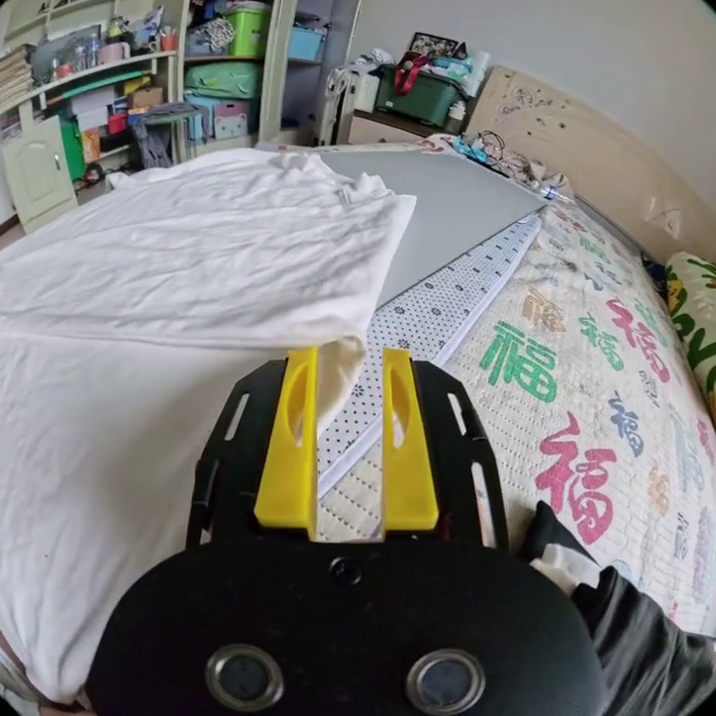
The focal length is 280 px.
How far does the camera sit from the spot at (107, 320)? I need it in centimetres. The depth is 22 cm.
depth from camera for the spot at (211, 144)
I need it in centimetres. Estimated at 184 cm.
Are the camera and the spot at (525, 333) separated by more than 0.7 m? no
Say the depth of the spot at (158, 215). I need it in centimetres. Around 35 cm.
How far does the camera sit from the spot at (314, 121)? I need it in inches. The depth is 97 in.
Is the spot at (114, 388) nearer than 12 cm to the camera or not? no
